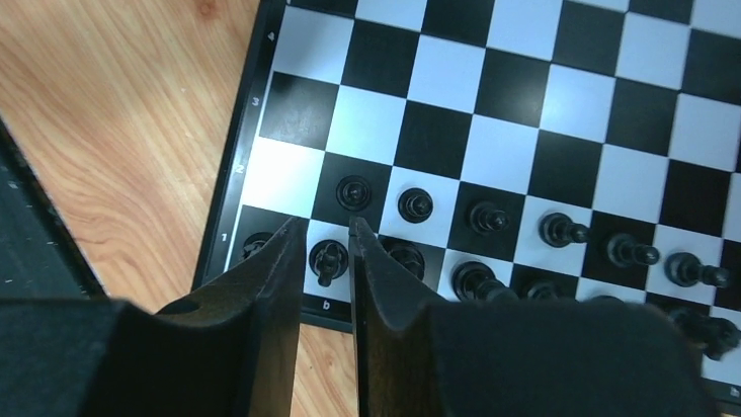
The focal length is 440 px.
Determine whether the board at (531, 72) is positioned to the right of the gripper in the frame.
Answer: Yes
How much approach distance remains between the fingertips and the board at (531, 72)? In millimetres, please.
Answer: 85 millimetres
